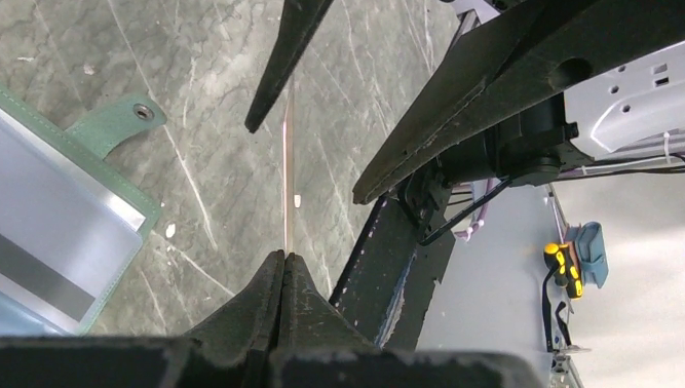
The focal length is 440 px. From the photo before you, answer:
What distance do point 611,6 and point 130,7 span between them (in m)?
0.24

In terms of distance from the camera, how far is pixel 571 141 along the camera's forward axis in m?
0.39

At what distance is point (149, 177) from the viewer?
0.784 ft

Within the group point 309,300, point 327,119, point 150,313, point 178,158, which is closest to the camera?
point 309,300

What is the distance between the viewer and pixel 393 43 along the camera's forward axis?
47.9cm

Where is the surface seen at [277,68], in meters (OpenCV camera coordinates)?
(-0.020, -0.038, 0.133)

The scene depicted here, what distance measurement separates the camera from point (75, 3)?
0.22 meters

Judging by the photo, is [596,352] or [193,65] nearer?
[193,65]

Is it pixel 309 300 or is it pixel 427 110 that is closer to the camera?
pixel 309 300

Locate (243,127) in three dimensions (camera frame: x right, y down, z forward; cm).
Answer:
(-6.7, -4.5, 29.8)

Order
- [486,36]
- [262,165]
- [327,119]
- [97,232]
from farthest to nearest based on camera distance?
[327,119] > [262,165] > [97,232] > [486,36]

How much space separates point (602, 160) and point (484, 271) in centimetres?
32.2

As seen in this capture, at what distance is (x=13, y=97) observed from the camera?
0.618ft

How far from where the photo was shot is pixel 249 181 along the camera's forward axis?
296 mm

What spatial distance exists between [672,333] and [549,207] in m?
0.58

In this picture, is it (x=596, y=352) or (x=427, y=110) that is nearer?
(x=427, y=110)

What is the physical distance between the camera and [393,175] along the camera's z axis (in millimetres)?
151

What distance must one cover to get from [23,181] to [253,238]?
0.14 metres

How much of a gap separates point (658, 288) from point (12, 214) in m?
1.25

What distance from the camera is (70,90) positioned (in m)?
0.21

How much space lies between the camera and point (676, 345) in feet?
3.70

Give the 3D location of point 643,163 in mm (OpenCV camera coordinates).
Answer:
(453, -45, 707)

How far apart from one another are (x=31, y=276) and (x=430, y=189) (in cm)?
37.0
